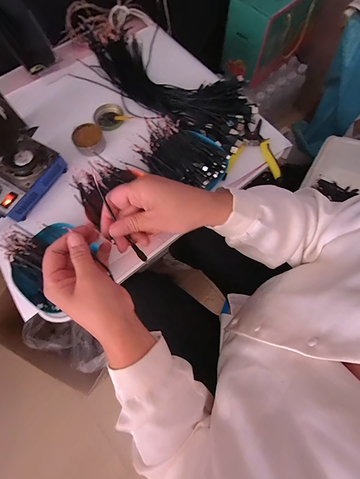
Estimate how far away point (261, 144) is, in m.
0.496
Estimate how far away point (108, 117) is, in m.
0.541
